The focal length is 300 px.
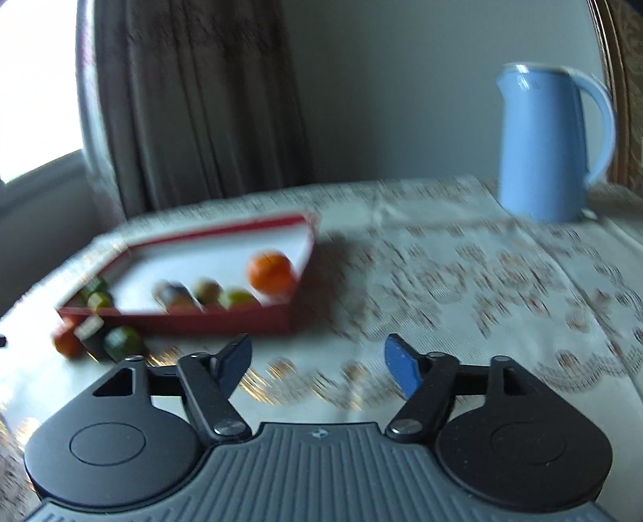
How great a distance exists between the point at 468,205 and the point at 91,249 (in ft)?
2.71

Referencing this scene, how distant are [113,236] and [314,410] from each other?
710 mm

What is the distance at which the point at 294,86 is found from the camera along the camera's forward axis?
116.2 cm

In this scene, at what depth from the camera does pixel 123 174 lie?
28.27 inches

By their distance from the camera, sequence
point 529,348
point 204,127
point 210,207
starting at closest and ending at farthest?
point 529,348 → point 210,207 → point 204,127

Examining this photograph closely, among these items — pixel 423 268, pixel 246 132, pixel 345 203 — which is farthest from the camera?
pixel 246 132

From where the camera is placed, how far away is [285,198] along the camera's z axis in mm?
606

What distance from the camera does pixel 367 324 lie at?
0.23 metres

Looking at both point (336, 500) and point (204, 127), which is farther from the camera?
point (204, 127)

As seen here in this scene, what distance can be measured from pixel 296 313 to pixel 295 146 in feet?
3.92

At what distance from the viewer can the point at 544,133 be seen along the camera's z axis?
0.29m

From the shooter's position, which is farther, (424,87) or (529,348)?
(424,87)

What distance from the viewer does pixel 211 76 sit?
83.9cm

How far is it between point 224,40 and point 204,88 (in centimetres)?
28.6

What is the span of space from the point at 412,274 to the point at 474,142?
0.89 meters

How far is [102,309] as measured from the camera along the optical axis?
0.24m

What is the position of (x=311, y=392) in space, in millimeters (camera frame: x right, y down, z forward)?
(-5, 80, 182)

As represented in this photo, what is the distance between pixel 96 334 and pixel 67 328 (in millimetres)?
59

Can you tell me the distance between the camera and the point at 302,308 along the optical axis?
26.5cm

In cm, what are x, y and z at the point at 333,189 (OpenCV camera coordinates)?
(3.0, -16.3, 61.2)

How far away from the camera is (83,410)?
5.0cm

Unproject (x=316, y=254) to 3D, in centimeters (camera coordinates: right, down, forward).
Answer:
(-0.3, -1.5, 35.2)
